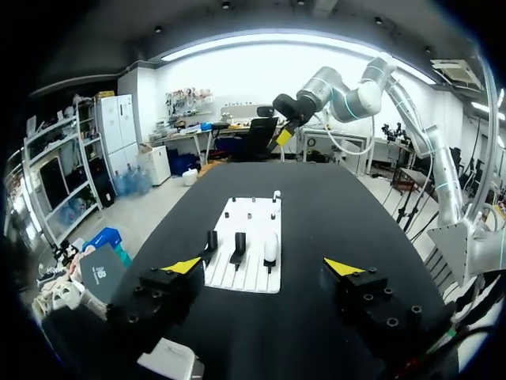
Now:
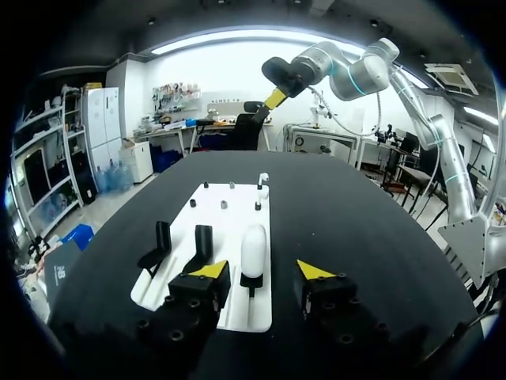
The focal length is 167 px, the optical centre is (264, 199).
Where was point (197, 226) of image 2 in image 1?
[236, 233]
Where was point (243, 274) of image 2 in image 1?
[265, 259]
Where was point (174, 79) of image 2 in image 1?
[186, 84]
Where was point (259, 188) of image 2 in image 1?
[274, 201]
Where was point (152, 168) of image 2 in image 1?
[170, 170]
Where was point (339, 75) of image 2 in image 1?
[338, 102]
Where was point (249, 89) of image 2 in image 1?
[261, 91]
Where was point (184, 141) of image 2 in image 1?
[200, 144]
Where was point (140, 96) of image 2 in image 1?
[153, 102]
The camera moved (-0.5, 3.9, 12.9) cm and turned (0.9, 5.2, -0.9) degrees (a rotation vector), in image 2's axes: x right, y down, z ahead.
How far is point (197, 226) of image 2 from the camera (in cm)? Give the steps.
Match in image 1: (236, 233)
Lens distortion: too large to triangulate
Depth: about 18.4 cm
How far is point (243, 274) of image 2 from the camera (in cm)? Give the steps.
Match in image 1: (265, 259)
Lens distortion: too large to triangulate
Depth: about 14.7 cm
